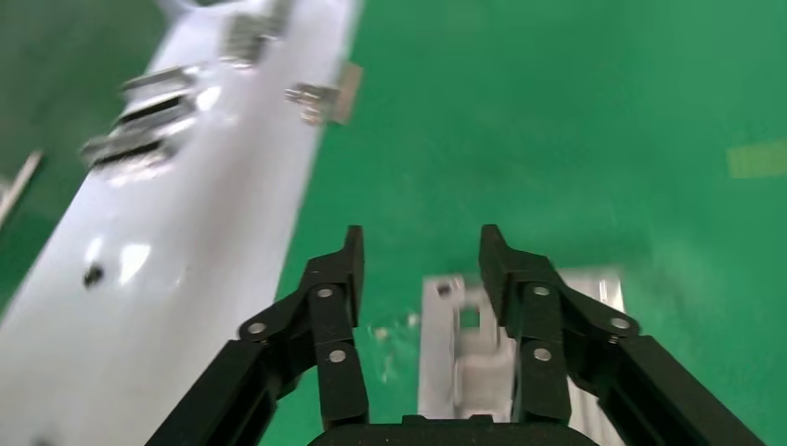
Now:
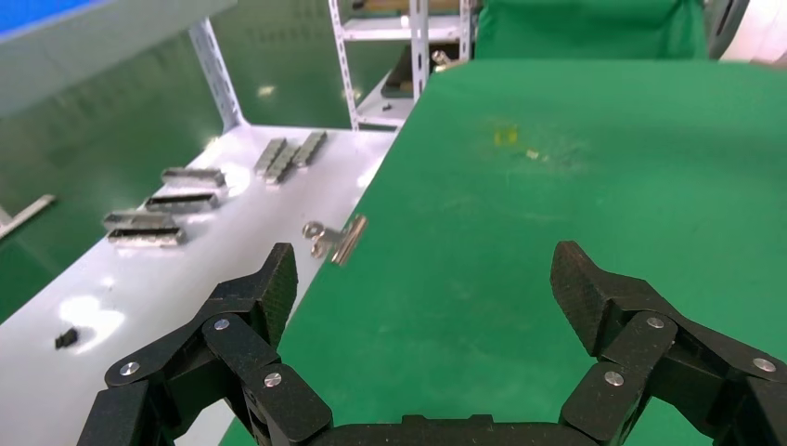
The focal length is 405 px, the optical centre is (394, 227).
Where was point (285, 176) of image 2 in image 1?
[258, 54]
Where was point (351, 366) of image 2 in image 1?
[384, 226]
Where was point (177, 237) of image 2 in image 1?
[162, 151]
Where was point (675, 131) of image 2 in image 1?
out of view
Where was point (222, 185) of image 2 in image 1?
[190, 83]
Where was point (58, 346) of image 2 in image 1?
[87, 286]
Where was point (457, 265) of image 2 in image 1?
[477, 86]
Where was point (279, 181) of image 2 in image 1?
[253, 62]
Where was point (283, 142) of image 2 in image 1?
[239, 16]
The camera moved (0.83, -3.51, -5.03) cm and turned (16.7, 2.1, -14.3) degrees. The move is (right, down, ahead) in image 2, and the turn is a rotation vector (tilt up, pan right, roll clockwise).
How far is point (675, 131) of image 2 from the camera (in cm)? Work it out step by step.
Same point in image 1: out of view, so can't triangulate
Estimated depth: about 53.1 cm
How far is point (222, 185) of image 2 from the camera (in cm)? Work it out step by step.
Same point in image 1: (190, 83)
Lens distortion: small
With the camera's turn undone = (190, 83) rotated by (-16.7, -2.1, 14.3) degrees = (213, 160)
Disparity in y = 160 - 185 = -25 px
Pixels from centre = 160 - 227 = -67 px
Depth = (focal length * move down - pixels from centre * move ahead) / disparity = (405 * (-3.51) - (-67) * (-5.03)) / (-25) = (-1421.55 - 337.01) / (-25) = -1758.56 / (-25) = 70.3 cm
